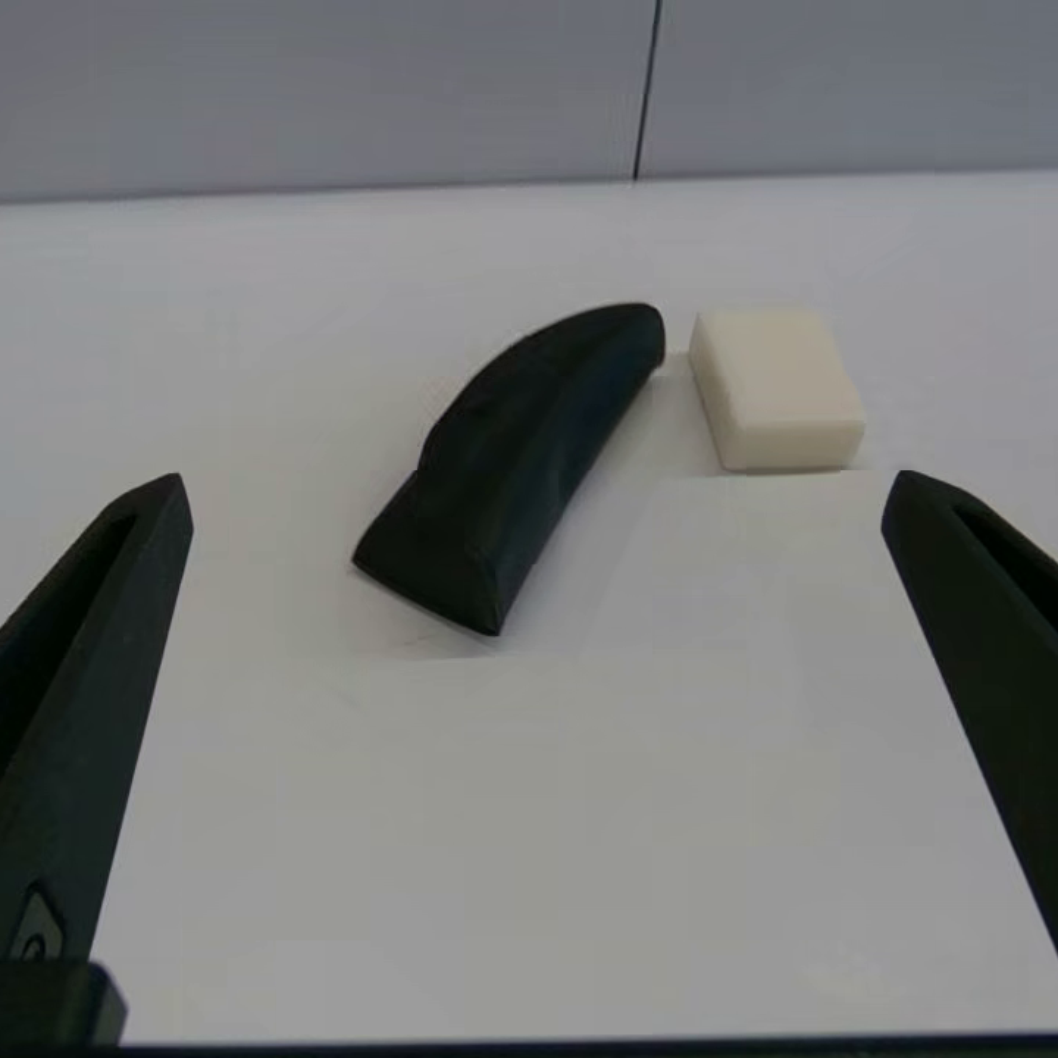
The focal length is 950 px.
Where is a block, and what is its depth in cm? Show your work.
Position in the image: (781, 398)
Endpoints: (700, 394), (853, 385)
Apparent span = √((853 - 700)² + (394 - 385)²) = 153 px
True span ≈ 6.5 cm
Depth = focal length × true span / apparent span = 950 × 6.5 / 153 = 40.4 cm
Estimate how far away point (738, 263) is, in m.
0.53
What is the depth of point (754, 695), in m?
0.34
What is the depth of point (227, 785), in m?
0.32
